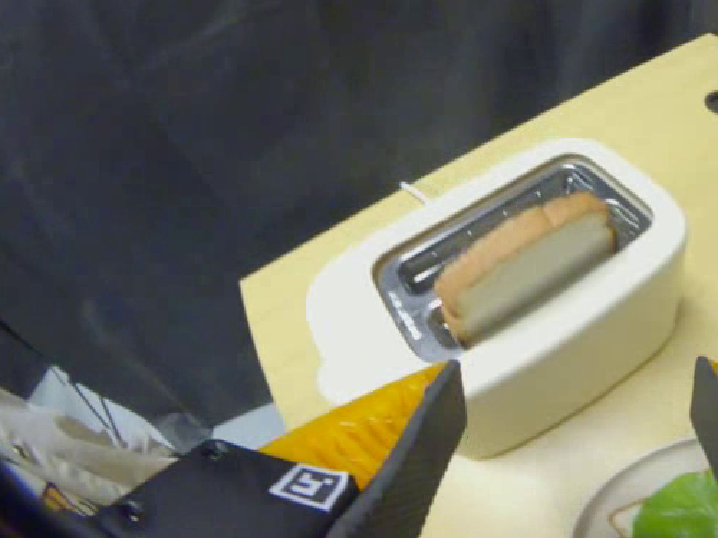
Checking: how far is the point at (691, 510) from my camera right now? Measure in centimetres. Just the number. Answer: 21.6
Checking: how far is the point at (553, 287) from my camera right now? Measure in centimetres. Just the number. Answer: 20.2
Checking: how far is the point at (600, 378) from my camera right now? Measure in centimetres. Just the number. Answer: 27.0
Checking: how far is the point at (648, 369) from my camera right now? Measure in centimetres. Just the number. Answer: 30.4
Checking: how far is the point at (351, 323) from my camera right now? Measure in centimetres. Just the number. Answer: 24.4
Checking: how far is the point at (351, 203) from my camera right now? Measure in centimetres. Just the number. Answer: 82.4
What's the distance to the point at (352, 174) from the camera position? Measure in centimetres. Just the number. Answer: 77.9
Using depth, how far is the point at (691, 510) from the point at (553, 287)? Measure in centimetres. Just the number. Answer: 20.8
